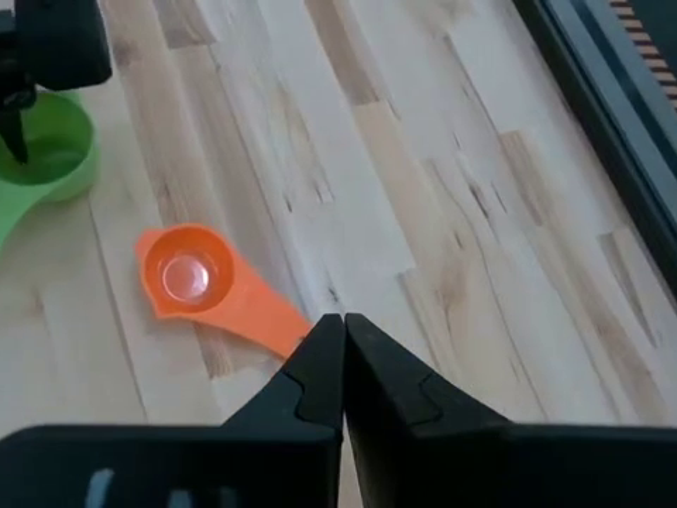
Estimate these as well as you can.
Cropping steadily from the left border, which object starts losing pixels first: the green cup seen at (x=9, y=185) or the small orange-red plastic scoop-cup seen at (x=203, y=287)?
The green cup.

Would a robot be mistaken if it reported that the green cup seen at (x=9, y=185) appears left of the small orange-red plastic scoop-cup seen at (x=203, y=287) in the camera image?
No.

